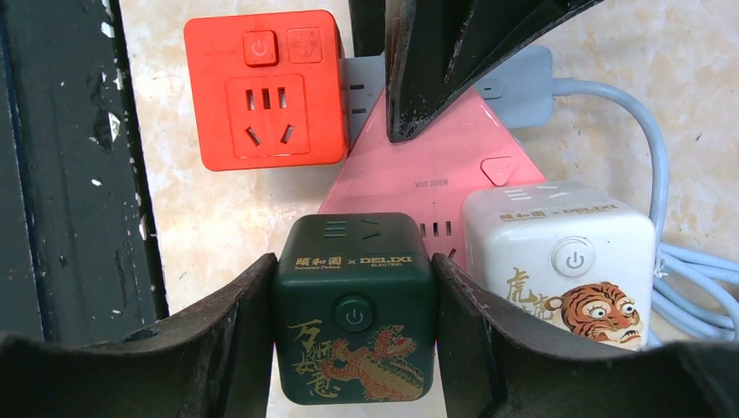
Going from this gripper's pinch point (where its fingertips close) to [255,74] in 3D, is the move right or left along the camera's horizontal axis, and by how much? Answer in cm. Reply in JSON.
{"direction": "left", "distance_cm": 4.1}

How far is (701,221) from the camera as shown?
250mm

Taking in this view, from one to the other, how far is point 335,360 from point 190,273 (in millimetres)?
142

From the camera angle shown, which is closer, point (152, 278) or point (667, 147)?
point (152, 278)

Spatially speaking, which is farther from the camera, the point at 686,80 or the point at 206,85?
the point at 686,80

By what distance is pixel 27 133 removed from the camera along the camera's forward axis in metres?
0.223

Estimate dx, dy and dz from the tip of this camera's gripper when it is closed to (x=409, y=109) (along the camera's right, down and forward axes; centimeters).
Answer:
(2.0, -6.3, 0.8)

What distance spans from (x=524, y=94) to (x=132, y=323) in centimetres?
25.9

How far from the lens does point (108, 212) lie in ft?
0.734

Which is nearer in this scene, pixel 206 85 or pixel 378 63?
pixel 206 85

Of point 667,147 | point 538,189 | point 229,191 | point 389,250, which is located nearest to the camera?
point 389,250

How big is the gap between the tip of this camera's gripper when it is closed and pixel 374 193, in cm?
4.3

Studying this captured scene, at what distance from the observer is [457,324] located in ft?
0.336

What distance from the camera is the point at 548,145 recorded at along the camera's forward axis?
246 millimetres

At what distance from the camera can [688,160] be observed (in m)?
0.252

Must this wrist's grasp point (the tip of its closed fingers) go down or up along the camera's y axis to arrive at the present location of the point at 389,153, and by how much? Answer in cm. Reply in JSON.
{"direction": "up", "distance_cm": 4.8}

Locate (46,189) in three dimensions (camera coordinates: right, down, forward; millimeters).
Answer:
(-192, -13, 221)

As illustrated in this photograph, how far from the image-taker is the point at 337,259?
0.127 m

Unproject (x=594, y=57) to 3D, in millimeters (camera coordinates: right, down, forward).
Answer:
(153, -105, 253)

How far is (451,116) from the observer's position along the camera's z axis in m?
0.175

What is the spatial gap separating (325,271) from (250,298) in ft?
0.088

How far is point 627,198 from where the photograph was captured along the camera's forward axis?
0.812ft

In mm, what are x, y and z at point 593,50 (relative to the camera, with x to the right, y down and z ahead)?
(152, -109, 253)

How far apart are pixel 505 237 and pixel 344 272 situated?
0.058m

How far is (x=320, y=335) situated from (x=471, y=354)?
0.052 metres

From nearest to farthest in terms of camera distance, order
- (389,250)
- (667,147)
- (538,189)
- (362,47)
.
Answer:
(389,250) → (538,189) → (362,47) → (667,147)
